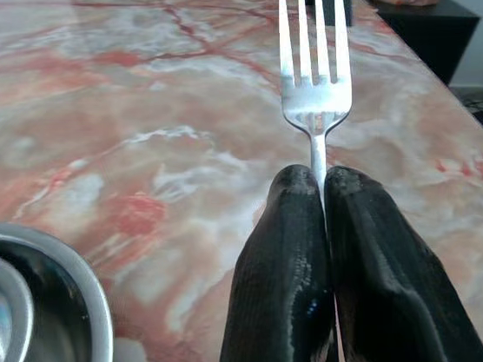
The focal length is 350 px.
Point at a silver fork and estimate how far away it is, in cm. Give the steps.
Position in the image: (316, 106)
Edge pixels: (281, 98), (351, 95)
Size in the image = √((351 - 281)² + (98 - 95)²) = 70 px
True size ≈ 2.4 cm
Depth = focal length · true size / size in the image = 350 · 2.4 / 70 = 12.0 cm
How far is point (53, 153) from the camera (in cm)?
30.0
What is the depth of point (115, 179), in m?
0.28
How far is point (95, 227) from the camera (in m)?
0.24
